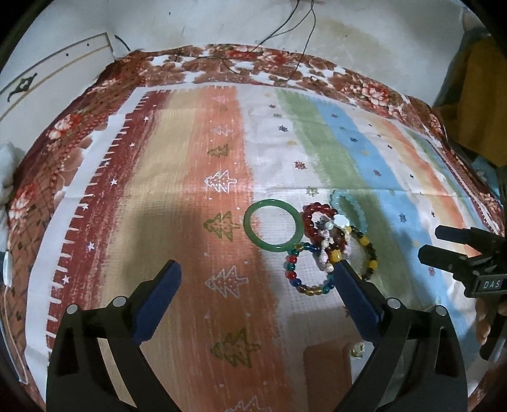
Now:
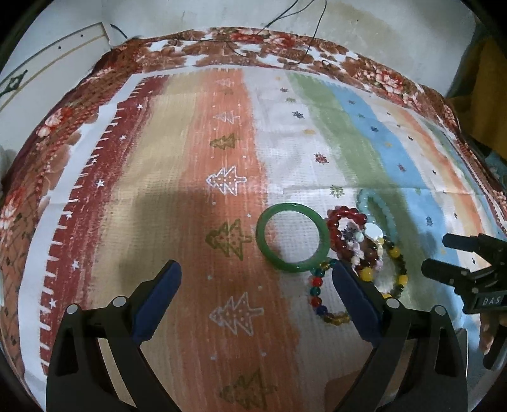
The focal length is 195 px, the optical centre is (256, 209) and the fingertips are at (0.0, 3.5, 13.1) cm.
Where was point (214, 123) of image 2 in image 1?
[211, 135]
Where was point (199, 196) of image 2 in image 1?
[199, 193]
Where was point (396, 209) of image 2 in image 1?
[368, 207]
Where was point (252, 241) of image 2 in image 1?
[241, 227]
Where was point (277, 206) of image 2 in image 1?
[261, 202]
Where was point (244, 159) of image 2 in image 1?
[235, 165]
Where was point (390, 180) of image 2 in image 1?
[363, 182]
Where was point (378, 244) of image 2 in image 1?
[345, 231]
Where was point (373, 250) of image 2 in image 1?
[341, 236]
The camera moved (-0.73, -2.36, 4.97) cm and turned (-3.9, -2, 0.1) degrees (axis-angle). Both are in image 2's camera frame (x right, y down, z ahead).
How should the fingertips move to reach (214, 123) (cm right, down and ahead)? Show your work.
In image 1: (211, 135)
Lens distortion: small
Without the rotation = (211, 135) rotated by (3.9, 2, -0.1) degrees = (217, 120)
Disparity in x = 217 - 214 = 3 px, too small to triangulate
Estimated depth ≈ 26.7 cm
Right of the camera ≈ -6.3 cm
Down from the camera ≈ -12.9 cm
From the fingertips = (right, down, depth) - fingertips = (-6.3, -12.9, 26.7) - (0.0, 3.5, 13.1) = (-6.3, -16.4, 13.6) cm
Between the fingers? no
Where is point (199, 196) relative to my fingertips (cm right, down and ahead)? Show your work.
In image 1: (199, 193)
Lens distortion: small
Without the rotation = (199, 193) rotated by (3.9, 2, -0.1) degrees = (206, 180)
Disparity in y = 180 - 196 = -16 px
Pixels from centre = 180 - 209 = -29 px
Depth = (focal length * move down - pixels from centre * move ahead) / disparity = (195 * (-2.36) - (-29) * 4.97) / (-16) = (-460.2 - (-144.13)) / (-16) = -316.07 / (-16) = 19.8 cm
Right of the camera ≈ -6.0 cm
Down from the camera ≈ -1.4 cm
From the fingertips = (right, down, depth) - fingertips = (-6.0, -1.4, 19.8) - (0.0, 3.5, 13.1) = (-6.0, -4.9, 6.7) cm
Between the fingers? no
